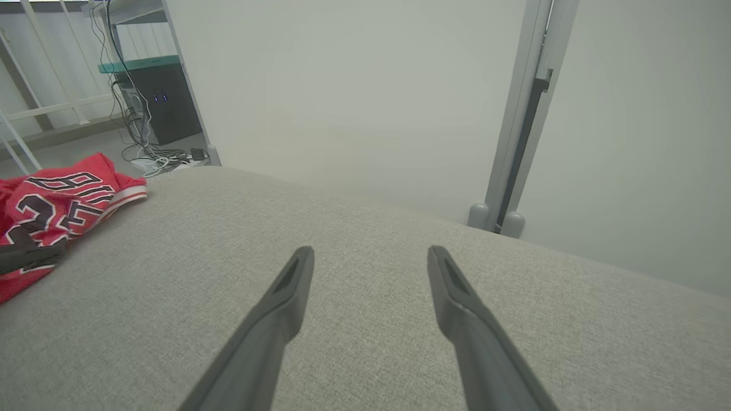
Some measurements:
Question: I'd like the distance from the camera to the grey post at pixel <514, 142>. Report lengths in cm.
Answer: The camera is 53.7 cm from the grey post at pixel <514, 142>.

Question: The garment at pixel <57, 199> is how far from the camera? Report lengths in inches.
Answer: Estimated at 11.4 in.

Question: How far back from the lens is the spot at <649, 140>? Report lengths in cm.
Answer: The depth is 41.7 cm.

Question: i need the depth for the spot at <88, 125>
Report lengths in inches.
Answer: Somewhere near 88.4 in.

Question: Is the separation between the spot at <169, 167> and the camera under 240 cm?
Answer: Yes

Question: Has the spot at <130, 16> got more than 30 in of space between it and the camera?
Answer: Yes

